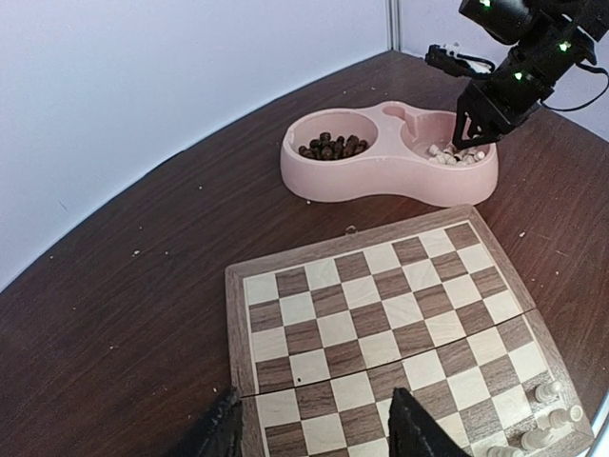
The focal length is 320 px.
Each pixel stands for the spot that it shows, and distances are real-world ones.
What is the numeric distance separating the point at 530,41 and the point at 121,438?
56.7 cm

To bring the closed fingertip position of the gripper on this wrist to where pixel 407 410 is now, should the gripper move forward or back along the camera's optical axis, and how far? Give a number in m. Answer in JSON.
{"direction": "back", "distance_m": 0.017}

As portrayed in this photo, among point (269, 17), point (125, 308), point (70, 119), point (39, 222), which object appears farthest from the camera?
point (269, 17)

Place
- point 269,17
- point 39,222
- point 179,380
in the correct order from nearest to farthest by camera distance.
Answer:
point 179,380 → point 39,222 → point 269,17

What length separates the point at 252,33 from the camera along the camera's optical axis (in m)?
0.529

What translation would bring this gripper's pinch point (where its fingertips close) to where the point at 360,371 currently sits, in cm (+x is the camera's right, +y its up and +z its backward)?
(3.8, -5.7, -15.4)

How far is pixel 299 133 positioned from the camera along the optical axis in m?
0.447

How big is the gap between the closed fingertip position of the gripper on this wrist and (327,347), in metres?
0.177

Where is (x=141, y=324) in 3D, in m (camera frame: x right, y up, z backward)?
(-0.203, -0.101, -0.332)

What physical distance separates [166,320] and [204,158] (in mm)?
300

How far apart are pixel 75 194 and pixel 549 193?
772 mm

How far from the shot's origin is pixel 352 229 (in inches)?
14.62

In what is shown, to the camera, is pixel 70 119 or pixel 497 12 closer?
pixel 497 12

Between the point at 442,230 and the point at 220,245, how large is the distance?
26.2 centimetres

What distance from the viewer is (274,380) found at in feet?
0.827

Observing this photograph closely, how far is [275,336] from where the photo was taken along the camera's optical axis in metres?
0.278

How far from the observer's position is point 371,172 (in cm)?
38.0

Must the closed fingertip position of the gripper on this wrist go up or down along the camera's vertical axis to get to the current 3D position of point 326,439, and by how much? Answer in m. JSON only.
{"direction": "down", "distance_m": 0.103}

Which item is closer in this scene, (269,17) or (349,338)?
(349,338)

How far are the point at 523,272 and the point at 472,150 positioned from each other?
0.587ft

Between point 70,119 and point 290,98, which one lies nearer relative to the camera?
point 70,119

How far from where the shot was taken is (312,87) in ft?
2.073

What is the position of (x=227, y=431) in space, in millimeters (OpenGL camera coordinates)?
(-24, -54, -76)

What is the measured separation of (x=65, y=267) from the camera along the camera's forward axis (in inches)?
16.35

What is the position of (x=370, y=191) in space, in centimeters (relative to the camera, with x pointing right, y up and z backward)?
(7.3, 5.9, -39.9)

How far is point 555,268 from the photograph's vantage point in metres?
0.293

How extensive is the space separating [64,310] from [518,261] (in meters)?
0.599
